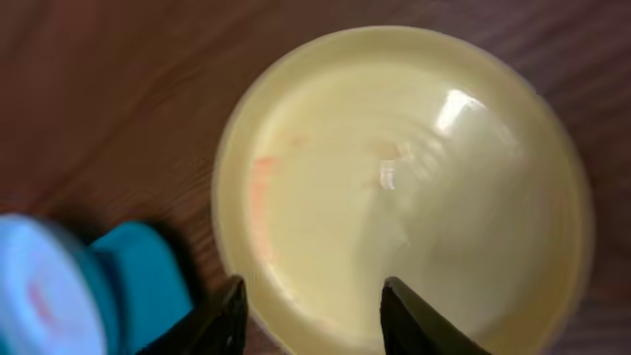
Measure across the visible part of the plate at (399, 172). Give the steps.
Actual size ≈ 20.0 cm
Edges: (213, 191), (587, 189)
Size in the image = √((587 − 213)² + (191 − 189)²) = 374 px
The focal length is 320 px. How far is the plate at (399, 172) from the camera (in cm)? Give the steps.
Distance from the camera = focal length × actual size ÷ size in the image = 320 × 20.0 ÷ 374 = 17.1 cm
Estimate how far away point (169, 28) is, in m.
0.233
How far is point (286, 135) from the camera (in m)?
0.197
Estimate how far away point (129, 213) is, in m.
0.272
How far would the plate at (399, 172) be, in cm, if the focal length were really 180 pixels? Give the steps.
Distance from the camera = focal length × actual size ÷ size in the image = 180 × 20.0 ÷ 374 = 9.6 cm
